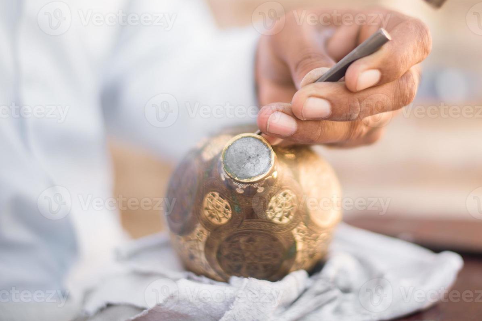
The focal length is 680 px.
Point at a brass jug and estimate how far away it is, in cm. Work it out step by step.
Pixel: (251, 209)
Edges: (165, 212), (339, 207)
Size in the image = √((339 − 165)² + (212 − 207)²) = 174 px
True size ≈ 12.0 cm
Distance = focal length × true size ÷ size in the image = 680 × 12.0 ÷ 174 = 46.9 cm
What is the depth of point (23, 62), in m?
0.61
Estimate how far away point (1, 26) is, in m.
0.62
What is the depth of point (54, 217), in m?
0.63
